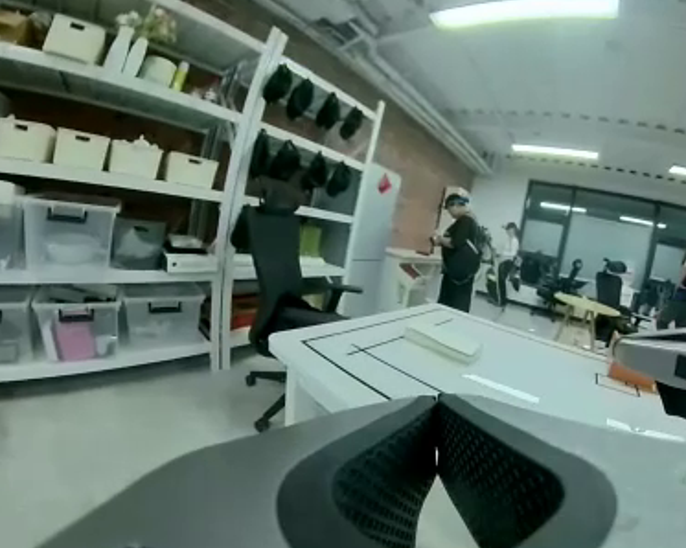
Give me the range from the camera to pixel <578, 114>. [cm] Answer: About 215.7 cm.
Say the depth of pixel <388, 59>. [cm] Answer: About 262.1 cm.
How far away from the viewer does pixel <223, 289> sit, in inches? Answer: About 64.1 in.
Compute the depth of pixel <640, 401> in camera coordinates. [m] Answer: About 0.299 m.
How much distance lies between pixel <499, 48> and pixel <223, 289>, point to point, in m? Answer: About 2.939 m.
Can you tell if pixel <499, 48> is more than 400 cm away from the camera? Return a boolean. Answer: False
